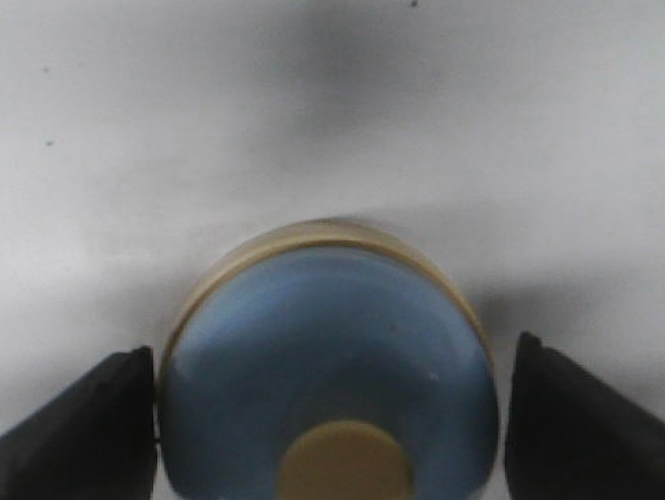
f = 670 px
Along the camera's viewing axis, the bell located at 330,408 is 10.1 cm out.
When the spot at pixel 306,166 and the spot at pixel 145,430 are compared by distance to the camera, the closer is the spot at pixel 145,430.
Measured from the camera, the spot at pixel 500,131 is 13.5 cm away.
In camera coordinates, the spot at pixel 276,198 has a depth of 13.4 cm.
